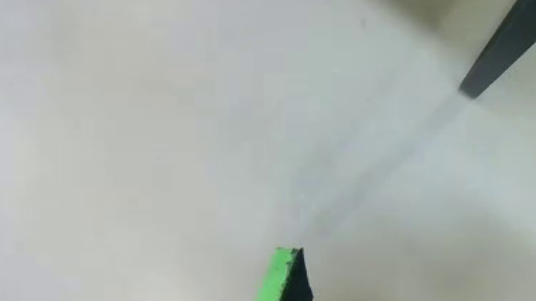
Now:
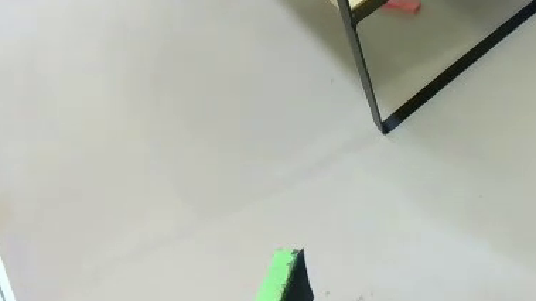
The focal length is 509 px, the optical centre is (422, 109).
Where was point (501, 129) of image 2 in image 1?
out of view
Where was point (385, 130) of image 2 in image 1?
[470, 84]
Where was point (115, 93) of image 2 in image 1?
[8, 112]
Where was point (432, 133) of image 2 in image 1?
[534, 75]
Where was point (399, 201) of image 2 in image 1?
[516, 186]
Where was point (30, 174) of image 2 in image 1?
out of view
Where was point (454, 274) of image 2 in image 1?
out of view
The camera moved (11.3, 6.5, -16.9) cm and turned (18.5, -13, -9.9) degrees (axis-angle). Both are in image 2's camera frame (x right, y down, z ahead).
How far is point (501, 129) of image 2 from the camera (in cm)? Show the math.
Match in image 1: out of view, so can't triangulate
Depth by eye: about 42.2 cm
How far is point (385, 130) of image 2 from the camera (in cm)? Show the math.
Match in image 1: (470, 84)
Lens distortion: small
Without the rotation = (470, 84) rotated by (-18.5, 13, 9.9) degrees = (585, 275)
Disparity in x = 585 - 385 = 200 px
Pixels from centre = 585 - 422 = 163 px
Depth = (focal length * move right - pixels from centre * move ahead) / disparity = (509 * 11.3 - 163 * (-16.9)) / 200 = (5751.7 - (-2754.7)) / 200 = 8506.4 / 200 = 42.5 cm
